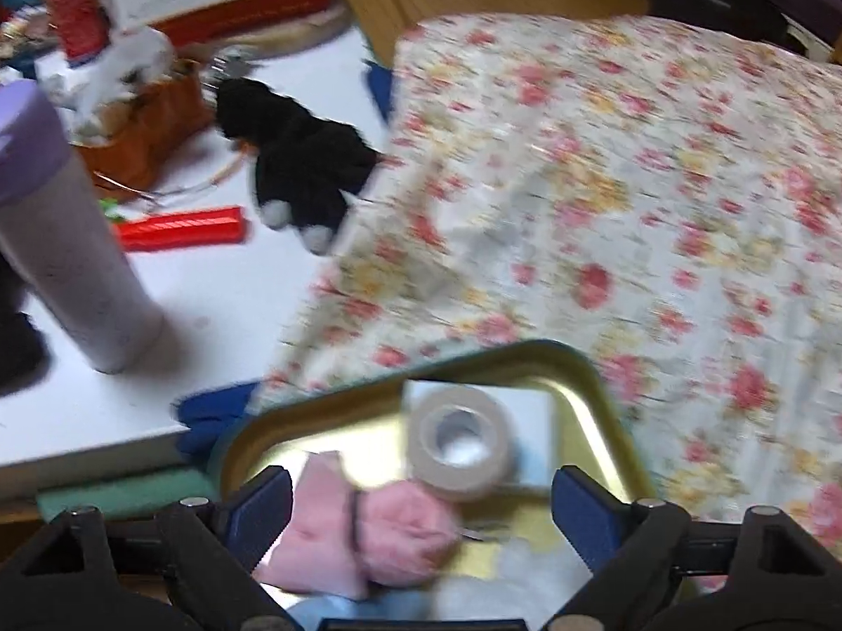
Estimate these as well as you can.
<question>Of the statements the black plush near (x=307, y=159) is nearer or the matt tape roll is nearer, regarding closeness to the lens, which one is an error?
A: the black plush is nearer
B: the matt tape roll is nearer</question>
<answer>A</answer>
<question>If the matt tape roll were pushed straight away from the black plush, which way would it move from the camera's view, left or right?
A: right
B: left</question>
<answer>A</answer>
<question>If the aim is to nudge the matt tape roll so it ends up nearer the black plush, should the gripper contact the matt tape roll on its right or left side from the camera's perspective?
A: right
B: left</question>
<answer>A</answer>
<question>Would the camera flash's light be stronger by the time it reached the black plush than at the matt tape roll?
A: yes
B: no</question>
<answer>B</answer>
